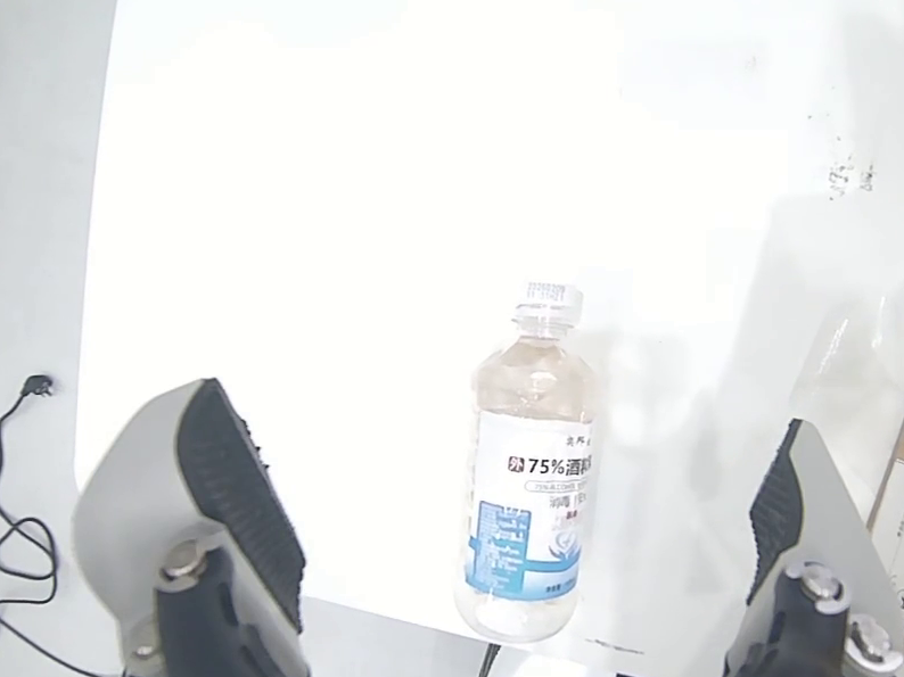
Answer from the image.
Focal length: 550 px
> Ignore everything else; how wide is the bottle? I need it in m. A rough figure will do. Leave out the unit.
0.06
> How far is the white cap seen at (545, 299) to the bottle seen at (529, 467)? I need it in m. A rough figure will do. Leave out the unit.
0.08
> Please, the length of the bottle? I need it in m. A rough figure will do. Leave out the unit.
0.18
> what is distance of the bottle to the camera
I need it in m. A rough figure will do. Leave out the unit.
0.25
